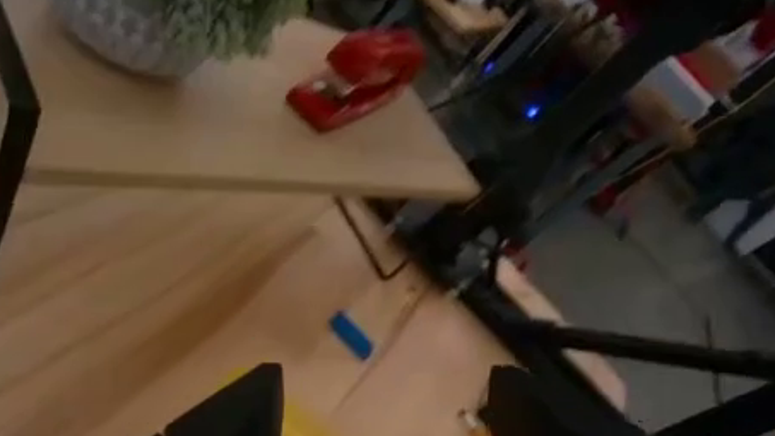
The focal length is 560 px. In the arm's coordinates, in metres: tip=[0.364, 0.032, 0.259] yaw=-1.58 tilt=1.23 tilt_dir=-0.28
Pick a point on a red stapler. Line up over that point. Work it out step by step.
Red stapler: pixel (377, 58)
Where the gripper would land: below the image
Gap right in the image ≈ 0.053 m
Gap up in the image ≈ 0.343 m
Image right, in the arm's axes = (cos(yaw), sin(yaw)) = (cos(-1.58), sin(-1.58)) = (-0.009, -1.000)
Image up, in the arm's axes = (-sin(yaw), cos(yaw)) = (1.000, -0.009)
Move = gap right × image right + gap up × image up = 0.053 × (-0.009, -1.000) + 0.343 × (1.000, -0.009) = (0.343, -0.056) m
Target = tip + move = (0.364, 0.032) + (0.343, -0.056) = (0.707, -0.024) m
Length of the move = √(0.343² + (-0.056)²) = 0.348 m
Lined up already (within 0.02 m)? 0.348 ≥ 0.02, so no
